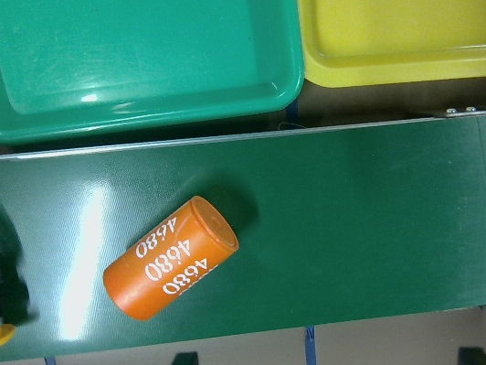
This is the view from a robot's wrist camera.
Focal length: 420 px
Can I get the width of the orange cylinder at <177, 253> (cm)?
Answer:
It's about 4.4 centimetres across.
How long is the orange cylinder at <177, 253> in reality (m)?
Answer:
I'd guess 0.089 metres.
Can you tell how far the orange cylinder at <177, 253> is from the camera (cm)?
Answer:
That's 26.5 centimetres.
